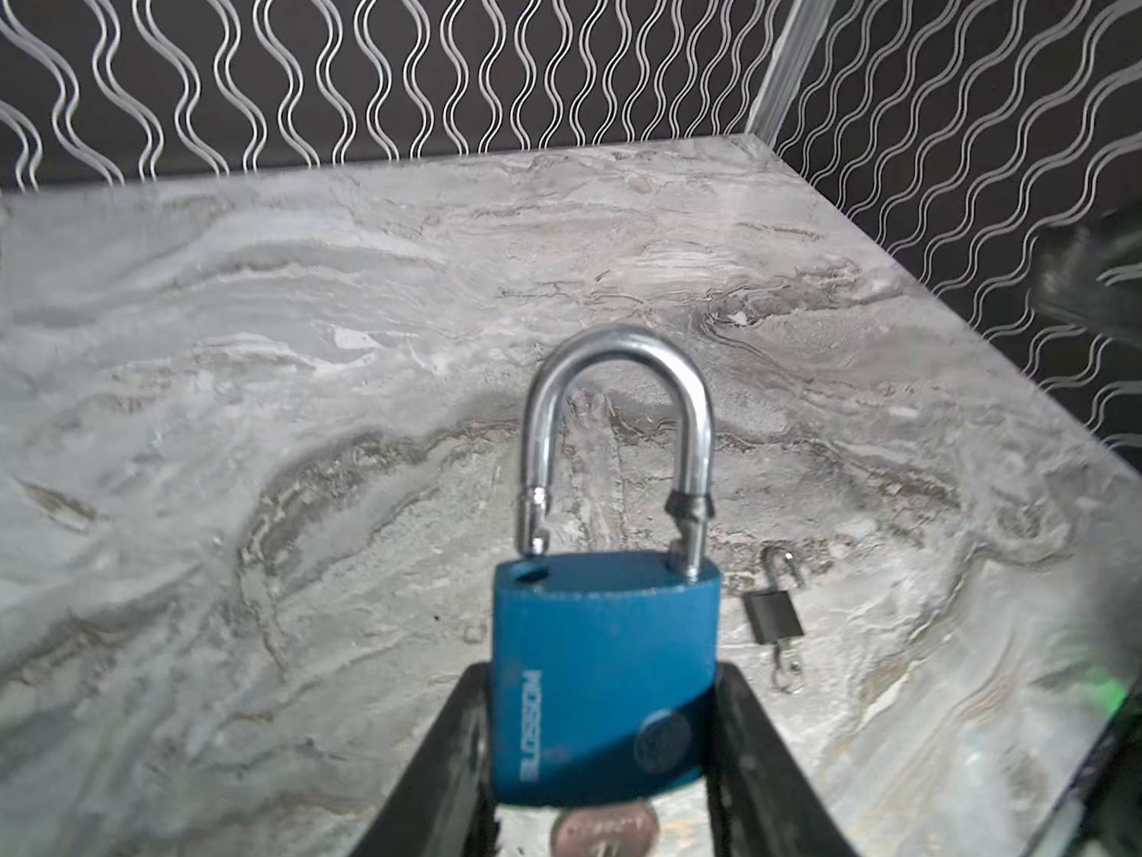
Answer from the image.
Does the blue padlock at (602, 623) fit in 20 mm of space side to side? No.
